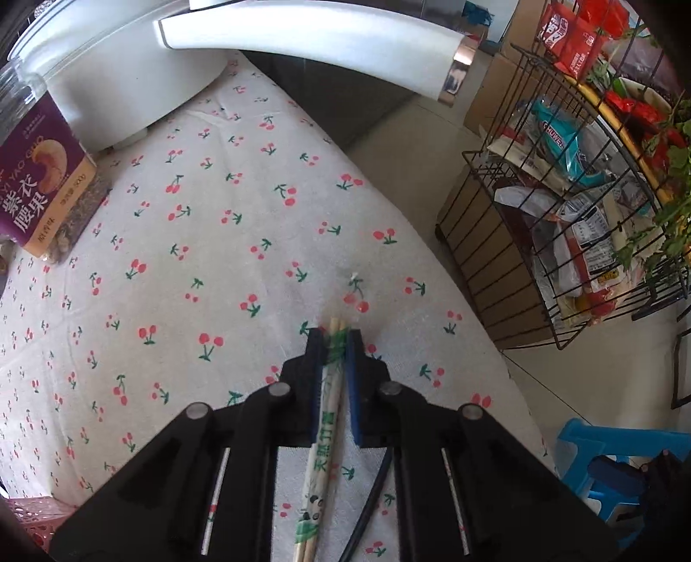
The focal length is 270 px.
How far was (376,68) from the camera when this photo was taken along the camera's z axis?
0.094 metres

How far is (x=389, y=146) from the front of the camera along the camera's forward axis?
59.8cm

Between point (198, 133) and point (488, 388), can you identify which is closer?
point (488, 388)

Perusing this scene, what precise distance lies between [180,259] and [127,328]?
5.5 cm

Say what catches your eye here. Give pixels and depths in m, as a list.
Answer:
- wrapped chopsticks (324,437): 0.103 m
- desk (216,260): 0.139 m

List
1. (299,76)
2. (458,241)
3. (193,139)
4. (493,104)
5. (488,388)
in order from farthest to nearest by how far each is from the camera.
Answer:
1. (493,104)
2. (458,241)
3. (299,76)
4. (193,139)
5. (488,388)

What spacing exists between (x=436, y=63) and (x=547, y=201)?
241 mm

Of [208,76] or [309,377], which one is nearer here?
[309,377]

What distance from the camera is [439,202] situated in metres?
0.542

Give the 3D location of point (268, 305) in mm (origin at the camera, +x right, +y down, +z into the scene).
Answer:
(-33, 17, 131)

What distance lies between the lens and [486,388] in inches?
4.51

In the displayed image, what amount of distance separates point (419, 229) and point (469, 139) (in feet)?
1.408

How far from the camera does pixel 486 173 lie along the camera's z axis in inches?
11.94

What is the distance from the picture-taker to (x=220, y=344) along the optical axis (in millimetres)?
122

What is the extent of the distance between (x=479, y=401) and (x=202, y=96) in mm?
331

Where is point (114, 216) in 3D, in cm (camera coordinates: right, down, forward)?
(-16.6, -4.2, 14.7)

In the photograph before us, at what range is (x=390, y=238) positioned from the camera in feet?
0.488

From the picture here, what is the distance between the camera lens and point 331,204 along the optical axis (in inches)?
6.15
